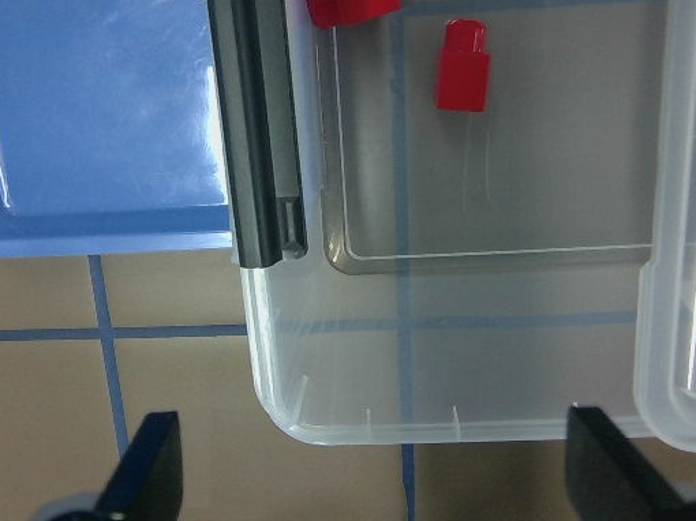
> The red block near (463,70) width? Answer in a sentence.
The true width of the red block near (463,70) is 3.1 centimetres.
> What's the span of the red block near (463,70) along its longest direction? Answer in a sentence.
The estimated length of the red block near (463,70) is 5.6 centimetres.
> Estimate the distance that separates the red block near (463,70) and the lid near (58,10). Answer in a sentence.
The segment joining the red block near (463,70) and the lid near (58,10) has a length of 28.3 centimetres.
